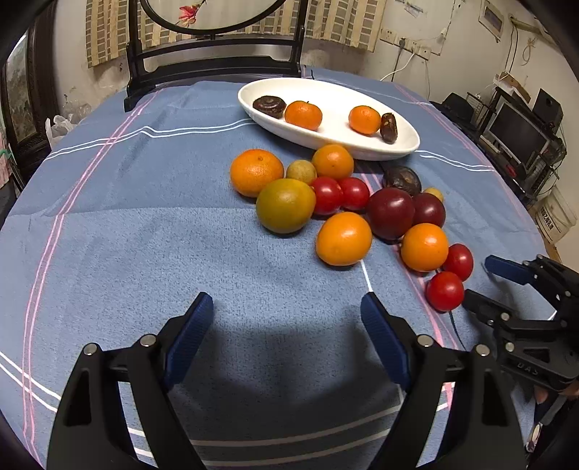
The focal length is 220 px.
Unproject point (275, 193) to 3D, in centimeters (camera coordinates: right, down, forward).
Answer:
(-0.7, -2.9, 14.0)

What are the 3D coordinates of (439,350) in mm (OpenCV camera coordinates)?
(58, 43, 61)

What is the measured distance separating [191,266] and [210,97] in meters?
0.328

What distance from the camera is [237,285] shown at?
13.3 cm

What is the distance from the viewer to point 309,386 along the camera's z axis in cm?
10.1

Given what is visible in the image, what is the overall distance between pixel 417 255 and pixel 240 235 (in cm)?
12.8

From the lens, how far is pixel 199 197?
17.2cm

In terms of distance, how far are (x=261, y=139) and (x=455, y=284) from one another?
0.759ft

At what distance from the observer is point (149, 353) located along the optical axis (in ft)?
0.201

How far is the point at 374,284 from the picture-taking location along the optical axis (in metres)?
0.144

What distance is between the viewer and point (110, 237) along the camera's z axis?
13.8 cm

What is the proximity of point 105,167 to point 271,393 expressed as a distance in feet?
0.904

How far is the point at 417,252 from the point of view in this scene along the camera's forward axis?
0.137m

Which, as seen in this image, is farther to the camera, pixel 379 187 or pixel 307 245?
pixel 379 187

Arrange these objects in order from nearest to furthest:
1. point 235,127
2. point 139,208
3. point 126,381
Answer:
point 126,381
point 139,208
point 235,127

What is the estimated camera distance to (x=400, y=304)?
0.134m

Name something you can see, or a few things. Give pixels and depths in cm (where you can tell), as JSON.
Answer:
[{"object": "napped blue woven tablecloth", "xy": [145, 235], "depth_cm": 14.4}, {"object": "oval white glazed plate", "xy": [405, 143]}, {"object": "green-tinged orange citrus", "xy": [286, 205], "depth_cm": 13.9}]

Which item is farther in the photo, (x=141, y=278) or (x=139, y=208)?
(x=139, y=208)
